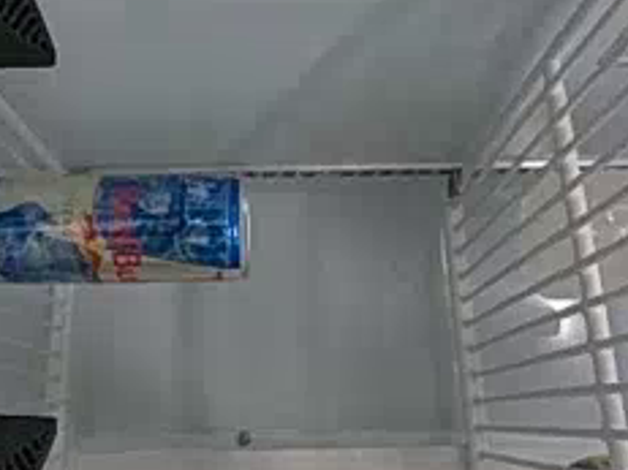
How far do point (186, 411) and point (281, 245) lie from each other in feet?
0.451

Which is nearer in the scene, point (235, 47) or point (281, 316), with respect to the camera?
point (235, 47)

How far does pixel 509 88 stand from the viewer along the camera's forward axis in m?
0.335

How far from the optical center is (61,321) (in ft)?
1.327

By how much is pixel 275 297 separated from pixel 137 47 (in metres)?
0.214

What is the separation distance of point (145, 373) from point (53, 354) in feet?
0.212

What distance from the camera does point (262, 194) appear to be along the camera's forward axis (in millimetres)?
453

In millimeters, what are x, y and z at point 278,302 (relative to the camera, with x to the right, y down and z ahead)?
(-27, 50, 434)

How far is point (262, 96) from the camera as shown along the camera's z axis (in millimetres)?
330

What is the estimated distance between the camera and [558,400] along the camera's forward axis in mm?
423

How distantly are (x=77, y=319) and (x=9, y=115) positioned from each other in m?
0.168

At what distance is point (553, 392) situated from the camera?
0.923 ft

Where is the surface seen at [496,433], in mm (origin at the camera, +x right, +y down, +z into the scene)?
(117, 129, 390)

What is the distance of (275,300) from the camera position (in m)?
0.434

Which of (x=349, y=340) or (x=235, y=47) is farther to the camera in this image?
(x=349, y=340)

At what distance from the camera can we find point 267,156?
0.405 metres

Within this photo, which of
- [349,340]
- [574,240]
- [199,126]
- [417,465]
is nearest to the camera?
[574,240]

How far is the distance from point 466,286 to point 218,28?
0.246m

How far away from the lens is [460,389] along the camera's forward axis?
15.92 inches

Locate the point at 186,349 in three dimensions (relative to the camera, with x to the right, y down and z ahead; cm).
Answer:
(-9.3, 8.3, 42.2)

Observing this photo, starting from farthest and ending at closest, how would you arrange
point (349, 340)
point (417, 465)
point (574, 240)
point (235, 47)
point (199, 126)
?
1. point (349, 340)
2. point (417, 465)
3. point (199, 126)
4. point (235, 47)
5. point (574, 240)

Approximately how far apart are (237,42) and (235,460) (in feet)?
0.879

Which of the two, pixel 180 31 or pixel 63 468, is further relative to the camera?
pixel 63 468
